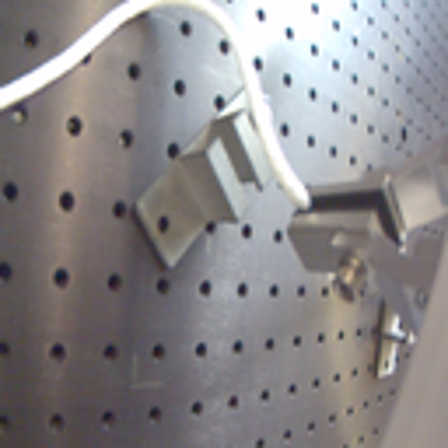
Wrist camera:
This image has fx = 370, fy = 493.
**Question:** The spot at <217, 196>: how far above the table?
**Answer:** 0.8 inches

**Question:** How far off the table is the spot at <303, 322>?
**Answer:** 0.0 inches

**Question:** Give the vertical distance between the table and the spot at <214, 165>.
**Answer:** 1.1 inches

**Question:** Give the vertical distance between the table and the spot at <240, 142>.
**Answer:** 1.0 inches

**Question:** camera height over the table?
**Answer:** 6.2 inches

